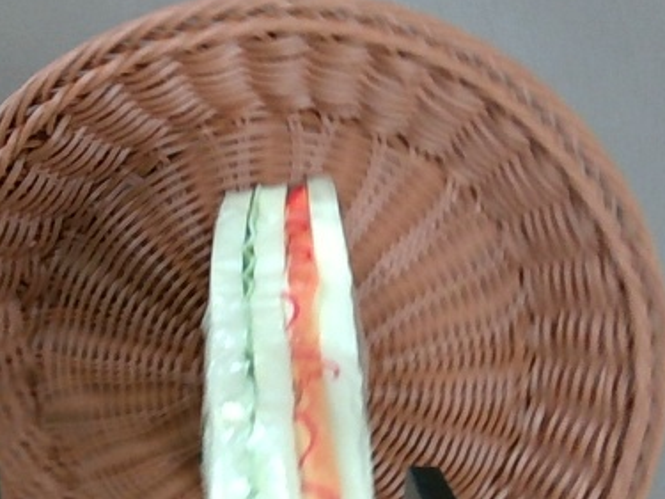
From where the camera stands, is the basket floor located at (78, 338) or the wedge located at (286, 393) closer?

the wedge

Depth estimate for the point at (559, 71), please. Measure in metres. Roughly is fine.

0.30 m

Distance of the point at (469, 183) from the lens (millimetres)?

290 mm

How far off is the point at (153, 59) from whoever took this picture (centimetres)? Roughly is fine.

24 cm

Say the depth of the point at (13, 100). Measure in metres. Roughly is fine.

0.23 m

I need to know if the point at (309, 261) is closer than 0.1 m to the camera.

no

